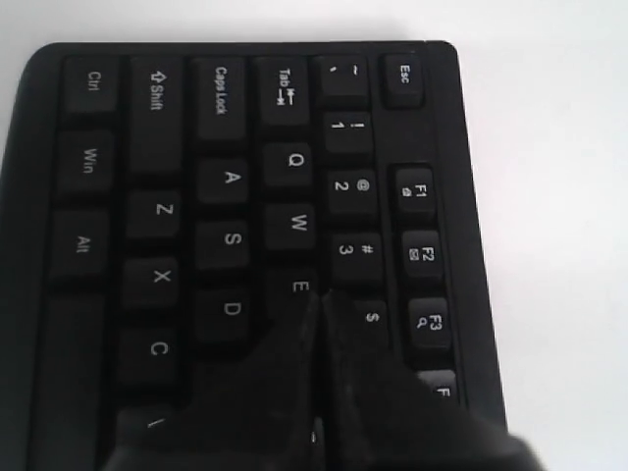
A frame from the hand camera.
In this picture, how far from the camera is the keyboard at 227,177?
5.5 in

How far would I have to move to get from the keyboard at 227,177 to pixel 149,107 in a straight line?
1.2 in

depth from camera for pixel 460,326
5.4 in

